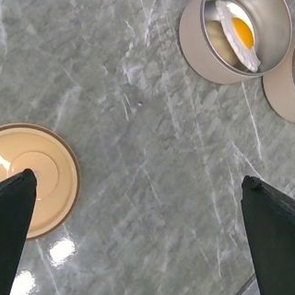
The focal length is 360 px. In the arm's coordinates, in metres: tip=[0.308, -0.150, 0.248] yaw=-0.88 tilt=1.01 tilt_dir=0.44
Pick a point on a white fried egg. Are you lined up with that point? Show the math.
White fried egg: at (241, 31)
Spot straight below the gripper: (65, 174)
Offset right in the picture: about 0.178 m
Offset up in the picture: about 0.158 m
Picture right, in the arm's axes = (cos(yaw), sin(yaw)) = (cos(-0.88), sin(-0.88)) = (0.637, -0.771)
Picture up, in the arm's axes = (-sin(yaw), cos(yaw)) = (0.771, 0.637)
Move = offset right * picture right + offset up * picture up = 0.178 * (0.637, -0.771) + 0.158 * (0.771, 0.637) = (0.235, -0.037) m
New position = tip + move = (0.308, -0.150) + (0.235, -0.037) = (0.543, -0.187) m
Length of the move = sqrt(0.235^2 + (-0.037)^2) = 0.238 m
Lined up (within 0.02 m)? 0.238 >= 0.02, so no
